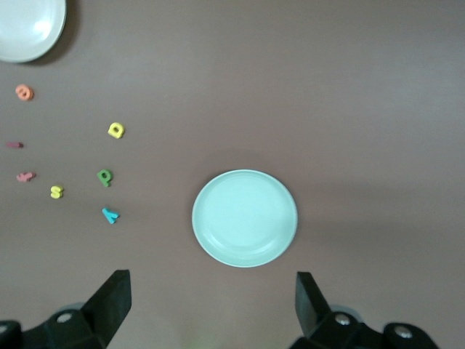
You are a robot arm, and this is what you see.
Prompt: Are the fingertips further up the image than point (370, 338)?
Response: Yes.

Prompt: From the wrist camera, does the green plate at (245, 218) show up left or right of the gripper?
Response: The green plate at (245, 218)? right.

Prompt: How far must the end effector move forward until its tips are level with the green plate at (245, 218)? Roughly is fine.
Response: Roughly 0.39m.

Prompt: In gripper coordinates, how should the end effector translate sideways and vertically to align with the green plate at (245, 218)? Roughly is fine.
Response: It's 0.04m right and 0.07m down in the gripper's frame.

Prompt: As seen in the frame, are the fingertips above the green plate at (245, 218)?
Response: No.

